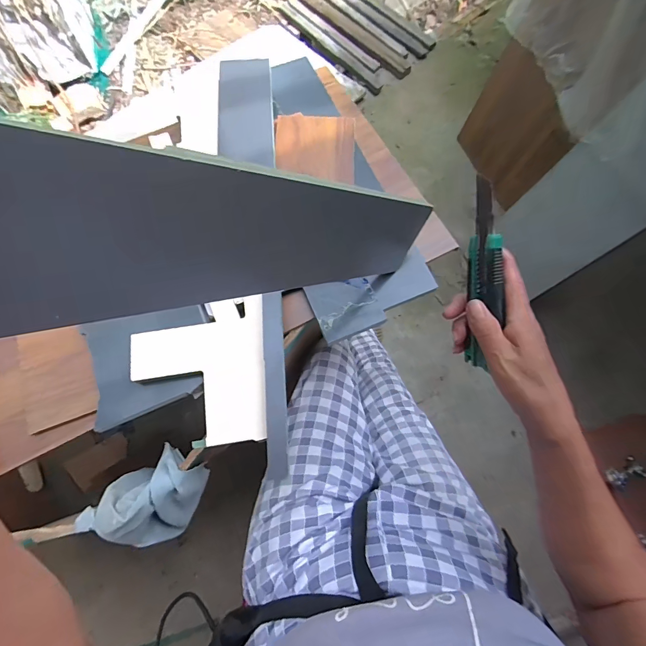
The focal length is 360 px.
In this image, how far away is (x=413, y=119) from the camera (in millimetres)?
1490

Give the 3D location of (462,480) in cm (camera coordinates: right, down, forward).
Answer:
(21.8, 24.5, 56.5)

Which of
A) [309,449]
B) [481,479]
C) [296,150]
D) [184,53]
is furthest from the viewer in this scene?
[184,53]

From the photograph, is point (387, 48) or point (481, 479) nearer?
point (481, 479)

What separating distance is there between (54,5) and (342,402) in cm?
192.1

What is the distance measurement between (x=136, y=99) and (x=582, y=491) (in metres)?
1.967

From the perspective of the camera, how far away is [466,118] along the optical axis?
56.92 inches

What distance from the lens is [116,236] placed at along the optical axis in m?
0.584

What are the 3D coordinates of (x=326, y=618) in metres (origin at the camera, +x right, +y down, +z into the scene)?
(0.003, 0.228, 0.280)

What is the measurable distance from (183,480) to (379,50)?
77.62 inches

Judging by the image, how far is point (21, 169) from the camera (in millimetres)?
500

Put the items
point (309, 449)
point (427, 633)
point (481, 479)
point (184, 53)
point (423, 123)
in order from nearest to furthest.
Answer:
1. point (427, 633)
2. point (309, 449)
3. point (481, 479)
4. point (423, 123)
5. point (184, 53)

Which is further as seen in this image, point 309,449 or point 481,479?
point 481,479

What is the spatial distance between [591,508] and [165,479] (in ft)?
1.555

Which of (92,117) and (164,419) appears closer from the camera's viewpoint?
(164,419)

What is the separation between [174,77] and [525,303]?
190.5cm

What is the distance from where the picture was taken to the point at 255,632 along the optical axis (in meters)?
0.400

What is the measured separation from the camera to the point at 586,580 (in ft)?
1.079

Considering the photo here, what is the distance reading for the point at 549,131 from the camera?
109.6cm

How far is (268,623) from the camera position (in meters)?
0.399

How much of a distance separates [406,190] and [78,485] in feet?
3.577

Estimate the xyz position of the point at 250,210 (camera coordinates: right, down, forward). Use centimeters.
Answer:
(-11.9, -18.6, 59.8)

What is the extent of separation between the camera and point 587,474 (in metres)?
0.307
